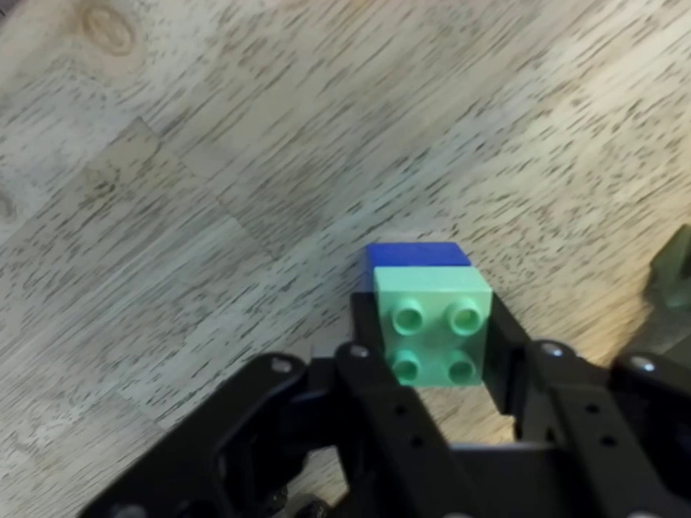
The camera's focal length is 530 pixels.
- Is the point at x=8, y=258 more in the foreground than the green block at pixel x=432, y=323? Return JSON.
- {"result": false}
- Check whether the distance from the camera to the blue block at pixel x=418, y=255 is below 300 millimeters. Return JSON.
- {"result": true}
- How far into the scene is the point at x=473, y=49, counting from the camera (millimeters)? Return JSON.
- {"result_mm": 157}
- I need the actual distance from the blue block at pixel x=418, y=255 to the green block at pixel x=432, y=323, not the on-screen one. Give it in millimeters. Return JSON.
- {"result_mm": 28}
